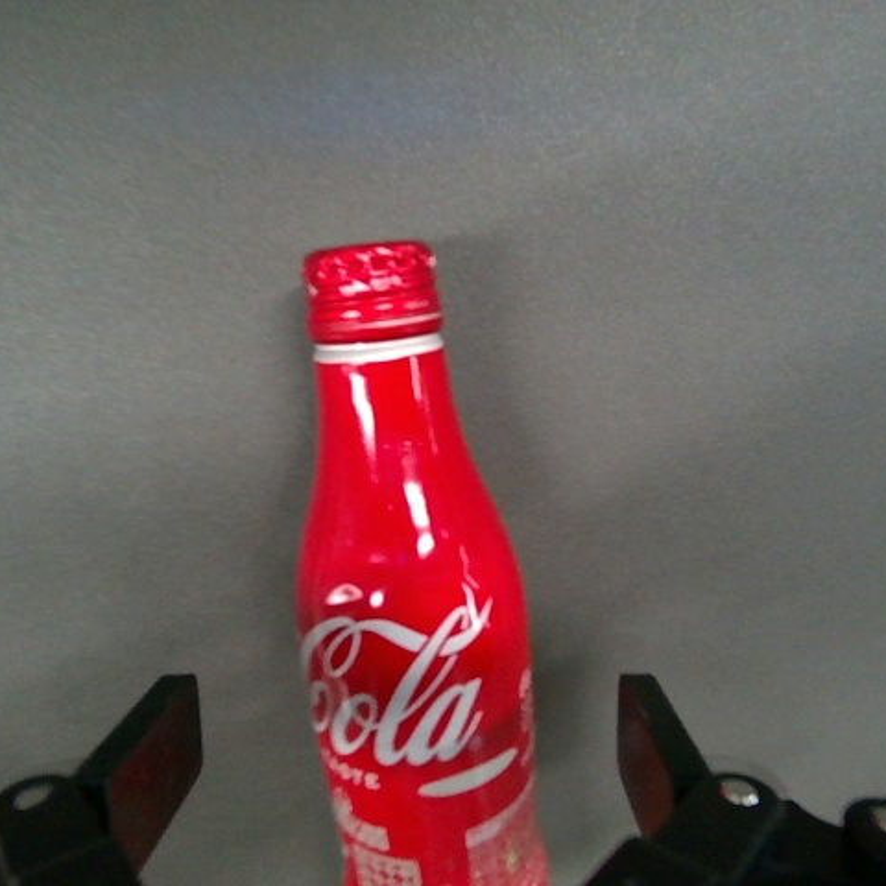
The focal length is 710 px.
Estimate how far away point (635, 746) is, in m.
0.121
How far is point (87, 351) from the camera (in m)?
0.163
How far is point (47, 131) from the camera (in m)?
0.153
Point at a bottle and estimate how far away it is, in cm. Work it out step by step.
Location: (401, 554)
Opposite edges: (297, 577), (516, 559)
Size in pixels = sqrt((516 - 297)**2 + (577 - 559)**2) = 220 px
True size ~ 4.5 cm
Distance = focal length * true size / size in pixels = 710 * 4.5 / 220 = 14.5 cm
